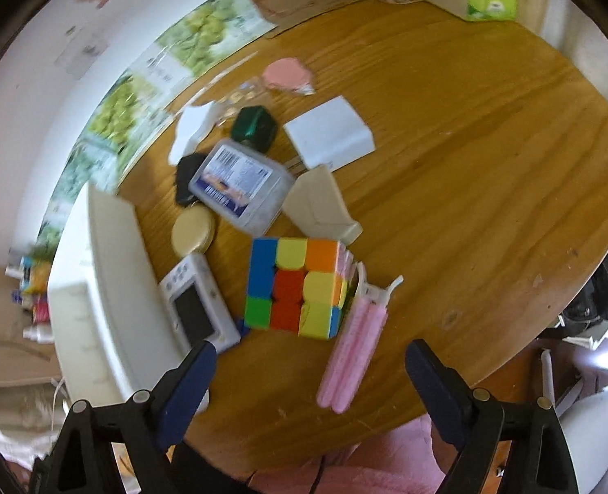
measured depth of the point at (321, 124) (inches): 7
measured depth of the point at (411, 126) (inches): 7
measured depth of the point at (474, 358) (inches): 5
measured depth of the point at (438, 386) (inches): 3
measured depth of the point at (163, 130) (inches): 12
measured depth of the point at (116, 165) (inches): 14
